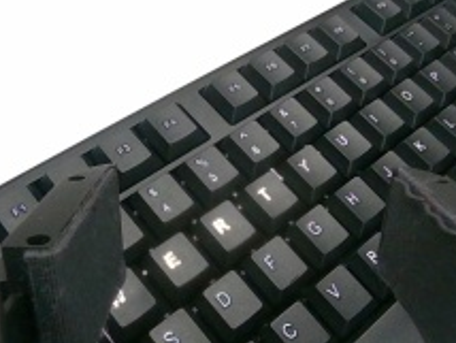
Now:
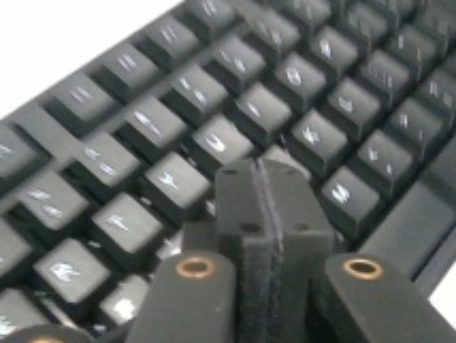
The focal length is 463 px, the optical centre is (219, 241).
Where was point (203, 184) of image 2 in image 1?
[333, 173]
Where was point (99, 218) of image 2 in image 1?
[250, 188]
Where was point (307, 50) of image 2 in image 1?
[419, 74]
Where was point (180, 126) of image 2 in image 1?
[314, 124]
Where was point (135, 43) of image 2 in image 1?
[276, 50]
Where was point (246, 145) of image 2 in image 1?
[367, 148]
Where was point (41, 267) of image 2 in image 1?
[204, 220]
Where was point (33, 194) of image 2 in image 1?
[197, 162]
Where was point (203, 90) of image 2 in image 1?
[333, 97]
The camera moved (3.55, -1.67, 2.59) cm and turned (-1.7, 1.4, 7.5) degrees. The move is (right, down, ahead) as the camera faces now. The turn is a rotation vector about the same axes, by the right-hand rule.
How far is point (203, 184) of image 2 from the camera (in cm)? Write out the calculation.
Match in image 1: (333, 173)
Lens distortion: small
Without the rotation = (333, 173) rotated by (1.7, -1.4, -7.5) degrees = (311, 146)
Shift in x = 311 - 203 = 108 px
Pixels from centre = 311 - 219 = 92 px
Depth = (focal length * move right - pixels from centre * move ahead) / shift = (463 * 3.55 - 92 * 2.59) / 108 = (1643.65 - 238.28) / 108 = 1405.37 / 108 = 13.0 cm
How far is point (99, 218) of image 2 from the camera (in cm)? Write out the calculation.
Match in image 1: (250, 188)
Lens distortion: small
Without the rotation = (250, 188) rotated by (1.7, -1.4, -7.5) degrees = (231, 171)
Shift in x = 231 - 99 = 132 px
Pixels from centre = 231 - 219 = 12 px
Depth = (focal length * move right - pixels from centre * move ahead) / shift = (463 * 3.55 - 12 * 2.59) / 132 = (1643.65 - 31.08) / 132 = 1612.57 / 132 = 12.2 cm
